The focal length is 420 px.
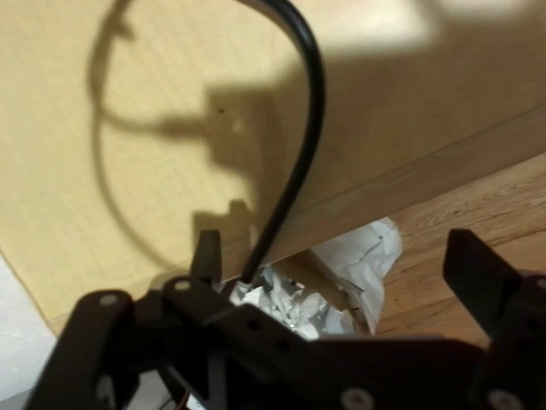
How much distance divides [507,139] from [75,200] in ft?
0.81

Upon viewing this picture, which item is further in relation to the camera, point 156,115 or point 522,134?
point 156,115

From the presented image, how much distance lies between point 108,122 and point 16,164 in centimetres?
7.5

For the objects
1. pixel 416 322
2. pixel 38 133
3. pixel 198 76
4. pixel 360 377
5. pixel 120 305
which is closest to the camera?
pixel 360 377

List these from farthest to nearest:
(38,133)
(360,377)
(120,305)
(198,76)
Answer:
(38,133) > (198,76) > (120,305) > (360,377)

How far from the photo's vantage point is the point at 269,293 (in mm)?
666

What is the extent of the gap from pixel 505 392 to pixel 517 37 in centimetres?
17.7

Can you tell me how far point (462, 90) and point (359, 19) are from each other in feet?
0.20

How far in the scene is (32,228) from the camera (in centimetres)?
27.3

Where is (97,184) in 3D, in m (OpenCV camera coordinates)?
(-0.109, -0.013, 0.255)

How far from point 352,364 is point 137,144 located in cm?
19.5

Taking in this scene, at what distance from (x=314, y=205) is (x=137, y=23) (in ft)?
0.46

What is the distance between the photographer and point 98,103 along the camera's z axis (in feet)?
0.80

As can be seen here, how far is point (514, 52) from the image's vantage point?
19.5 cm

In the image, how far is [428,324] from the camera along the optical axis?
1.12m

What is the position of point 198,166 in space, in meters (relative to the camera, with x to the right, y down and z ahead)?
(-0.043, -0.022, 0.239)

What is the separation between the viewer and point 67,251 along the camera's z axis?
0.27 metres

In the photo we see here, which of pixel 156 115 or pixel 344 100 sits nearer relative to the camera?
pixel 344 100

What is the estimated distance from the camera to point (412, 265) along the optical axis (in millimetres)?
1080

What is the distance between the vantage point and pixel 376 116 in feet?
0.70

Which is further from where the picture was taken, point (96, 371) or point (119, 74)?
point (119, 74)

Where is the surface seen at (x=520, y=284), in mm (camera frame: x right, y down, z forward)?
(70, 23, 121)

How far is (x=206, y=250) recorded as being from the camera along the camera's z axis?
0.14m
